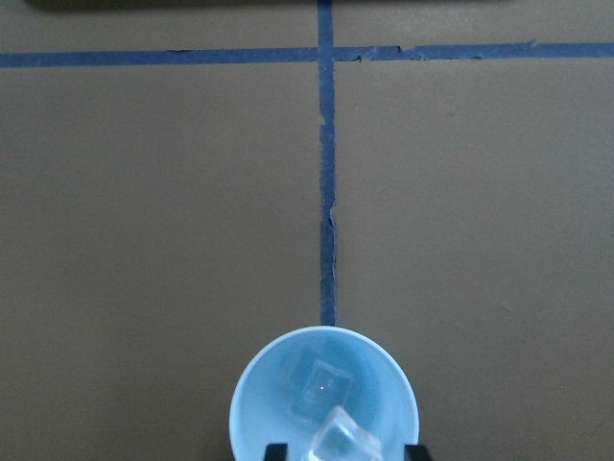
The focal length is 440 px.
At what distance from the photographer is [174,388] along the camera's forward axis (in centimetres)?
26.5

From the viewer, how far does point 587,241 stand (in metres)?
0.272

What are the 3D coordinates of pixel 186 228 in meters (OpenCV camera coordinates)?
(-0.076, -0.001, 0.277)

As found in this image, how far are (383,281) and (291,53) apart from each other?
0.159m

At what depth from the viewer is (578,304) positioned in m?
0.267

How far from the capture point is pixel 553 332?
0.265m

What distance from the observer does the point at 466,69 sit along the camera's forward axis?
0.940 ft

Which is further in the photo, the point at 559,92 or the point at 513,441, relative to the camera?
the point at 559,92

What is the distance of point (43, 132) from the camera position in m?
0.286

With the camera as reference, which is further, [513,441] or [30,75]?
[30,75]

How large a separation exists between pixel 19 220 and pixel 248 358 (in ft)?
0.553

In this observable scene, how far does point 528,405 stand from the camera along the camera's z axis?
260 millimetres

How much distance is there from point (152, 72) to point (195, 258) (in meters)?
0.126

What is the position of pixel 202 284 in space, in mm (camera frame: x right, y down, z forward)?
(-65, 34, 272)

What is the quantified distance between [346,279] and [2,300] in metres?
0.213

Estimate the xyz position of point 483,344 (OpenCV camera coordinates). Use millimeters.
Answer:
(105, 69, 265)

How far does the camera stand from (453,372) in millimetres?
263

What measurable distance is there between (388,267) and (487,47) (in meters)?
0.158

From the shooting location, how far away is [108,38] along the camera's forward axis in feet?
0.961

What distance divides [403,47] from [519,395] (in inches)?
8.93
